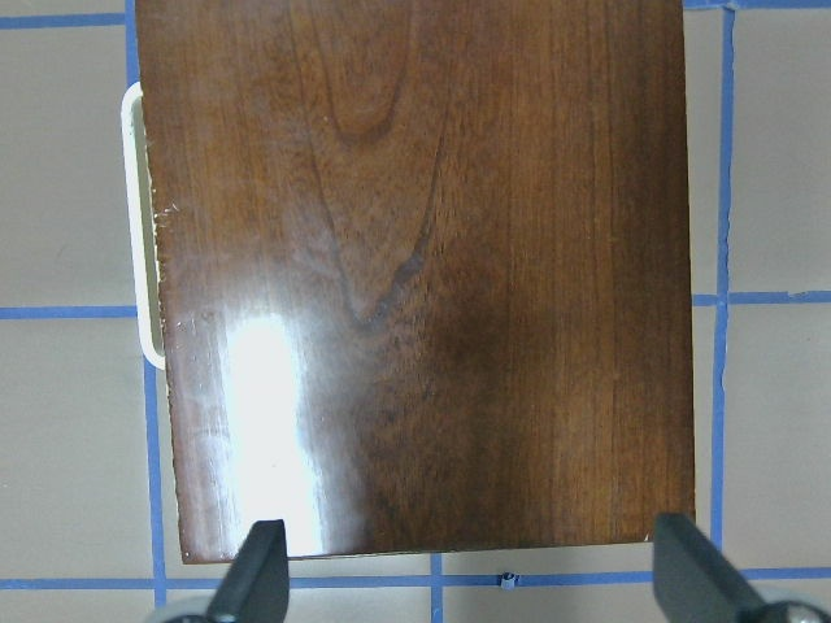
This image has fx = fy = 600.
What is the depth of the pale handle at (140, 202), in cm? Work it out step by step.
Actual size: about 16.1 cm
Opposite edges: (130, 86), (155, 366)
Apparent size = sqrt((155 - 130)^2 + (366 - 86)^2) = 281 px
Depth = focal length * actual size / apparent size = 600 * 16.1 / 281 = 34.4 cm
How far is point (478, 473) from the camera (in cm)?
30.2
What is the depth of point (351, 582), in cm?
52.5
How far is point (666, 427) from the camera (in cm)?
30.3
